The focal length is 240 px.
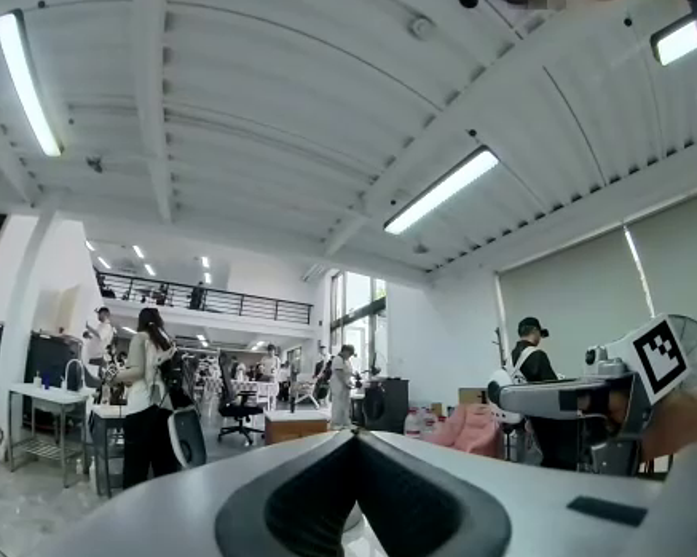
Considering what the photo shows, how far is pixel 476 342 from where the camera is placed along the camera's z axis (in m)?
3.088

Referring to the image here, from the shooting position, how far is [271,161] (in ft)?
6.735

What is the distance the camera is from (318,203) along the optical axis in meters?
2.488

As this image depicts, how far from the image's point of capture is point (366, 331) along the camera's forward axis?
5010mm

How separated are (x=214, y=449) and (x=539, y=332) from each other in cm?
356.7

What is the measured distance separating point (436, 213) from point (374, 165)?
99.9cm

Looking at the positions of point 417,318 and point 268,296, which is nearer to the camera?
point 417,318

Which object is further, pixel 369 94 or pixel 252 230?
pixel 252 230

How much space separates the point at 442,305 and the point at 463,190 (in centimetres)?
200.6

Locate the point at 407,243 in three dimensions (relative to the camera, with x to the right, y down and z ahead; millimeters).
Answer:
(819, -500, 3313)

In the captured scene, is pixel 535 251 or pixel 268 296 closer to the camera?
pixel 535 251

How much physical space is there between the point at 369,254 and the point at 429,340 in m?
1.765

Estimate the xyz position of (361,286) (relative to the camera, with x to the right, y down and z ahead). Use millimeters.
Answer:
(275, 169, 5182)

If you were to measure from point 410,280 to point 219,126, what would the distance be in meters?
3.222

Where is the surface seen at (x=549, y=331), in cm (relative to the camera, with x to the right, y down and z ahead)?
(256.4, 59.7, 246.3)

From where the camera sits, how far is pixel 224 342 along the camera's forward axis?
4.675 meters

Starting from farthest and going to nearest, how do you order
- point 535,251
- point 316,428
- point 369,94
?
point 535,251
point 316,428
point 369,94

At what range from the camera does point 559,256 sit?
8.301ft

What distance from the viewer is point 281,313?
16.179ft

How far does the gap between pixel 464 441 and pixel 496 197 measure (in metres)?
2.643

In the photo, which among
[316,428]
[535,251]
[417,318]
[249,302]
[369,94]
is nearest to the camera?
[369,94]

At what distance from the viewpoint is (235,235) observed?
274.5 cm

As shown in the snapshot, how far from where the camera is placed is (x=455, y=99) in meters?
1.441
